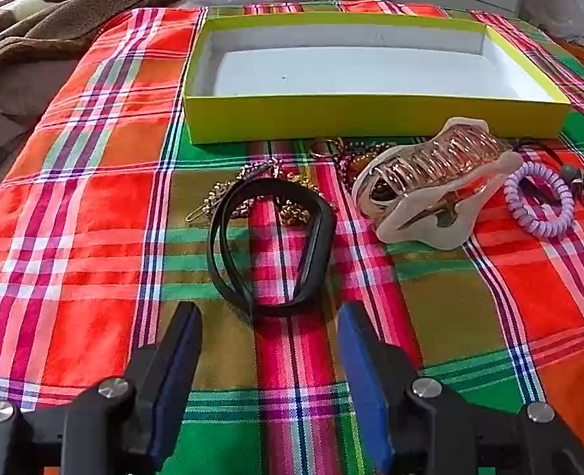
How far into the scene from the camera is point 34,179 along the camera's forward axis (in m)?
0.215

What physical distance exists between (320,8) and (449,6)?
0.635 metres

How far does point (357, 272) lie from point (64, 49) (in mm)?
457

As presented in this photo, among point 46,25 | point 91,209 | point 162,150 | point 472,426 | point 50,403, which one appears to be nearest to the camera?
point 472,426

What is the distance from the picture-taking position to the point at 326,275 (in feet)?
0.590

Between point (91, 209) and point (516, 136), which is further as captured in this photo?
point (516, 136)

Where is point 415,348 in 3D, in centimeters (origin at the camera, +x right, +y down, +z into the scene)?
(5.1, 4.6, 15.5)

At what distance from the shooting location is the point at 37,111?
41.1 cm

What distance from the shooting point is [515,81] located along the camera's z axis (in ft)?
0.972

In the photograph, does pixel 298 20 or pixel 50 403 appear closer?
pixel 50 403

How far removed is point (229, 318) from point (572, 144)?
28.5cm

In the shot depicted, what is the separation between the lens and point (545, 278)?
0.175m

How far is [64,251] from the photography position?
0.181m

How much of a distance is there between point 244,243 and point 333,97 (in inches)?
3.90

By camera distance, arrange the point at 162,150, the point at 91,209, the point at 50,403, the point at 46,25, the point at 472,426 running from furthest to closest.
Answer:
the point at 46,25
the point at 162,150
the point at 91,209
the point at 50,403
the point at 472,426

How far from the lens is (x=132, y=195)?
0.206 metres

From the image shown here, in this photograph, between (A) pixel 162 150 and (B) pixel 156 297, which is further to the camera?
(A) pixel 162 150

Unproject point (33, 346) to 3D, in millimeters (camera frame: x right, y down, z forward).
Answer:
(-115, 51, 146)

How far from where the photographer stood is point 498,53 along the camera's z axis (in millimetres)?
312

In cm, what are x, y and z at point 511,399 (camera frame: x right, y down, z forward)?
(9.2, 6.8, 13.7)

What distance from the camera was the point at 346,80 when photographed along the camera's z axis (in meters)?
0.287

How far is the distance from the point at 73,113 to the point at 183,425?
248 mm
